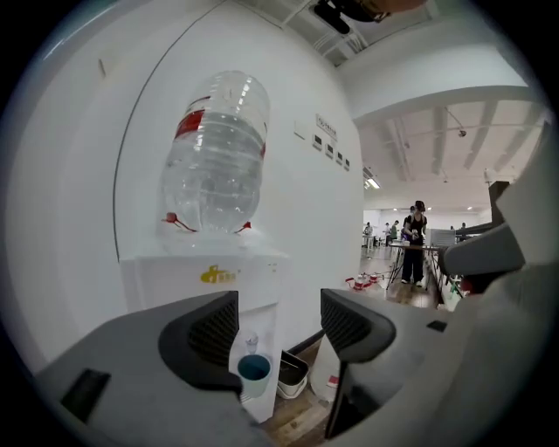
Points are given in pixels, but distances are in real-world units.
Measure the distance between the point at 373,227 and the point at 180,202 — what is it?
7.13m

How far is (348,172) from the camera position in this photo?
3.489 ft

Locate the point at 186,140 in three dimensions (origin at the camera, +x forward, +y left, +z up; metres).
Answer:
(0.208, 0.188, 0.169)

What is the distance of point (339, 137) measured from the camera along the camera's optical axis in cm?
98.6

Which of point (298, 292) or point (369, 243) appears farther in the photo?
point (369, 243)

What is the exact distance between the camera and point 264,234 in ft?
1.89

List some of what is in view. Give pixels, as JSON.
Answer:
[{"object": "small cup", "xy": [254, 371]}, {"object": "tap", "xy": [252, 341]}, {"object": "clear bottle", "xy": [215, 157]}, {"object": "distant table", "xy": [409, 246]}]

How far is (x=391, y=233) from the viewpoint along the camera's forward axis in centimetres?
498.9

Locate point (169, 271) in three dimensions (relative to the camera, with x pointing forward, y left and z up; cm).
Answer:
(14.9, 15.7, -6.8)

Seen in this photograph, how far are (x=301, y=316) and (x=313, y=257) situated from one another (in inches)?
15.44

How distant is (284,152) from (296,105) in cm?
41.3

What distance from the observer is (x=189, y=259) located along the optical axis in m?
0.17

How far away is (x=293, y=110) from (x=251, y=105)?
0.59 metres

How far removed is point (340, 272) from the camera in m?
0.99

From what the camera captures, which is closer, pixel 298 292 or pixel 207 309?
pixel 207 309

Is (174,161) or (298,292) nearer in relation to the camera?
(174,161)

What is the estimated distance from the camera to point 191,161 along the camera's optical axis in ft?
0.70

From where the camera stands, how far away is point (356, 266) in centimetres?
120.3
